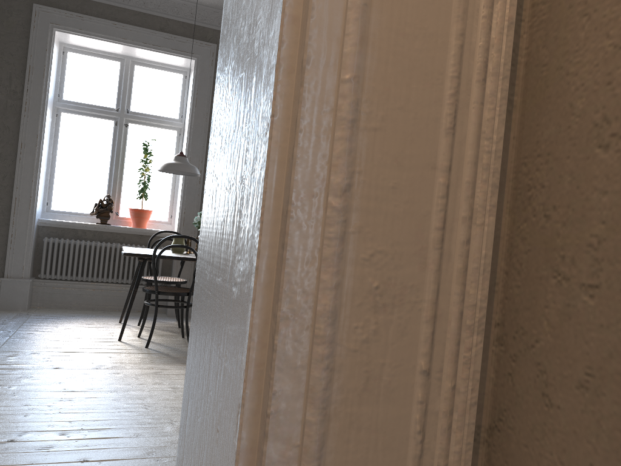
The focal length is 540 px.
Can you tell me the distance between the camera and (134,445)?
2.41 metres

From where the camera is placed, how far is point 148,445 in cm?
242

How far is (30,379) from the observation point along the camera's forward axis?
3.18 m

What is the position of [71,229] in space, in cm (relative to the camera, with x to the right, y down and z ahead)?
(-273, -3, 559)

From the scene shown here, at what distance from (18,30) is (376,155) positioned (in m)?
5.95

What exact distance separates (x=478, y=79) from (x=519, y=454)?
0.34 metres

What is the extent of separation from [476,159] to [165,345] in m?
4.30

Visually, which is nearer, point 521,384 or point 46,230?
point 521,384

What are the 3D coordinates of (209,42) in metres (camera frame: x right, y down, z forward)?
(-1.35, -2.07, 5.83)

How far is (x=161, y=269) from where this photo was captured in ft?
19.1

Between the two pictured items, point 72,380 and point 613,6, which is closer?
point 613,6

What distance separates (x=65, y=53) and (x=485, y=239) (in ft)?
20.6

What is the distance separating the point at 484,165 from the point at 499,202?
7 centimetres

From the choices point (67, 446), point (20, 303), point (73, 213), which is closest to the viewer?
point (67, 446)

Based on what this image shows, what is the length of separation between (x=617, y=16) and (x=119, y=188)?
6.07 m

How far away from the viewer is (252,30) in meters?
0.56

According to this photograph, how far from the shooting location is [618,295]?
1.36ft

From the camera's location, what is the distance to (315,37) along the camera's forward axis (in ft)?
1.42

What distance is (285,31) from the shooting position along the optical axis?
0.45 m

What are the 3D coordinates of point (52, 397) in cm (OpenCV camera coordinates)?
(-152, 89, 291)

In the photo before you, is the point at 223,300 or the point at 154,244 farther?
the point at 154,244

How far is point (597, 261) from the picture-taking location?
17.1 inches

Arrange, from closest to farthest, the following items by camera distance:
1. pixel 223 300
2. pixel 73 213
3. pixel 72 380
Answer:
1. pixel 223 300
2. pixel 72 380
3. pixel 73 213
